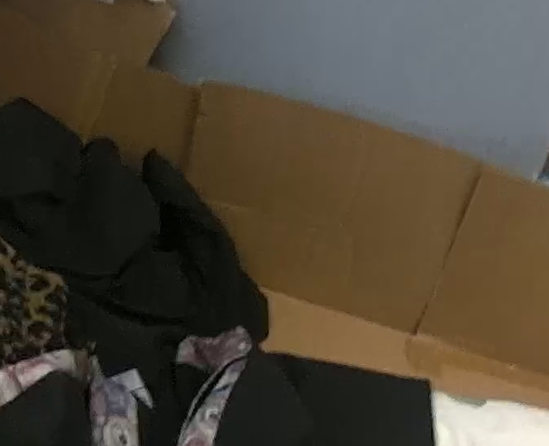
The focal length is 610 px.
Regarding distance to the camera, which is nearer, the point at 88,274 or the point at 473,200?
the point at 88,274

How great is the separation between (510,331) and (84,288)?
0.47 meters

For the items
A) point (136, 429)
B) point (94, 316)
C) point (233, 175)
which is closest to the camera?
point (136, 429)

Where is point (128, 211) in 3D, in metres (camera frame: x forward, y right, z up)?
(0.554, -0.136, 0.014)

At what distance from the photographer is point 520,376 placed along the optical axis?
0.65 m

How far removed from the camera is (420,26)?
0.58 m

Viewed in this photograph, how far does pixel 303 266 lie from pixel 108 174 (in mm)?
242

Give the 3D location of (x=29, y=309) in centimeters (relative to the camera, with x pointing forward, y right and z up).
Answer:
(39.1, -17.0, -5.2)

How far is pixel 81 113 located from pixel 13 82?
0.09m

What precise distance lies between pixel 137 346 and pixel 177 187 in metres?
0.21

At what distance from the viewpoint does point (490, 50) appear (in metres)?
0.59

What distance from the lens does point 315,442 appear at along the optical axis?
16.23 inches

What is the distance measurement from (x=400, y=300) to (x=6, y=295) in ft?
1.44

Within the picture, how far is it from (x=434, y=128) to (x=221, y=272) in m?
0.27

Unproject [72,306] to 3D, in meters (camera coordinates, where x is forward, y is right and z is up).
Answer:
(0.453, -0.159, -0.059)

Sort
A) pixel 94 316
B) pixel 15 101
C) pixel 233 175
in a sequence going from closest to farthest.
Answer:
pixel 94 316, pixel 15 101, pixel 233 175

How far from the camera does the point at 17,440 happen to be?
29.4 centimetres

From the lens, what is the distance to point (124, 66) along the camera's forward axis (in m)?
0.59

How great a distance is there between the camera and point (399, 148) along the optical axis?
59.9 cm

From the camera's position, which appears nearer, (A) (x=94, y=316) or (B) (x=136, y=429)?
(B) (x=136, y=429)

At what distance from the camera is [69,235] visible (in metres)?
0.52

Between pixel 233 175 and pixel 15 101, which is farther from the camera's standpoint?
pixel 233 175

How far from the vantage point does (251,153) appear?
63.0 cm
